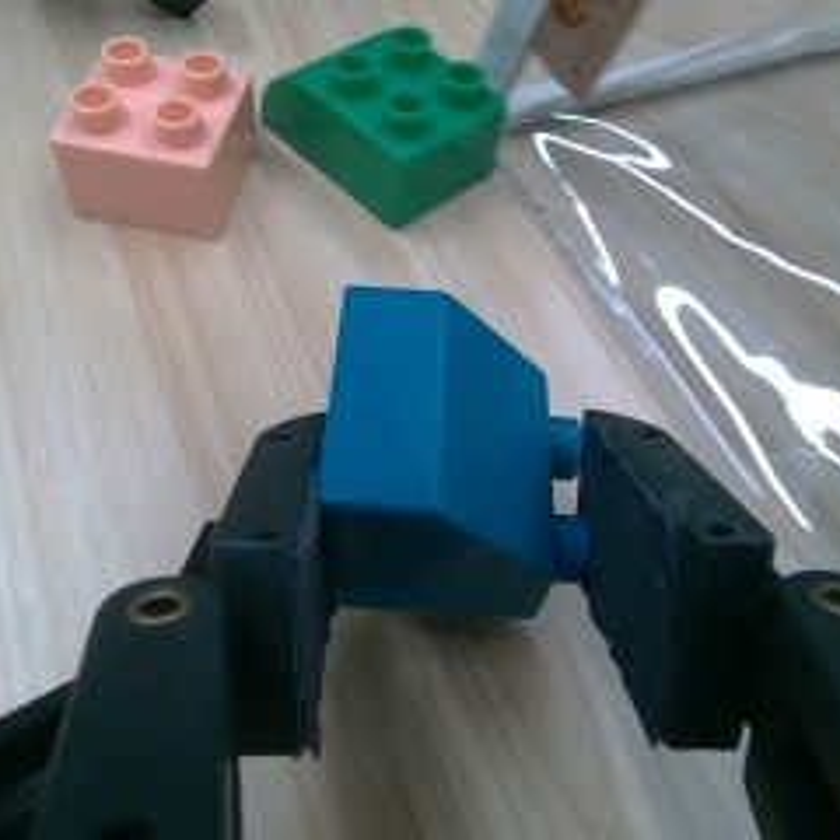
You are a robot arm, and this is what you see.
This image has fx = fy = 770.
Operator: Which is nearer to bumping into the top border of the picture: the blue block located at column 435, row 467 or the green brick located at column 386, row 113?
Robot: The green brick
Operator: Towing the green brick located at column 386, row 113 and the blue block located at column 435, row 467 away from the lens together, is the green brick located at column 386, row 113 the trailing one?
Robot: No
